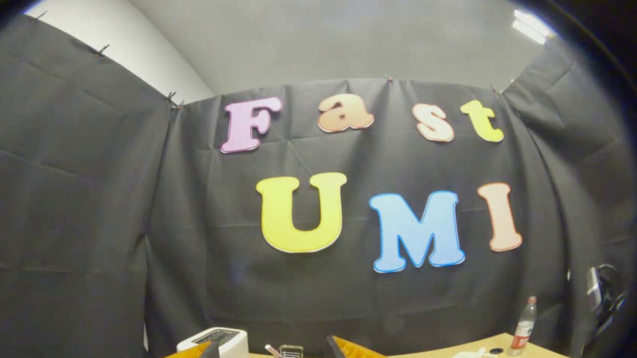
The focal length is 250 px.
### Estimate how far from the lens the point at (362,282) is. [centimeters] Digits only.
80.3

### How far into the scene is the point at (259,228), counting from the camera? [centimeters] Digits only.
90.3

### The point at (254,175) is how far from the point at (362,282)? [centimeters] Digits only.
66.3

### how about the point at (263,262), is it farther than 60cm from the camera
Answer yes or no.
yes

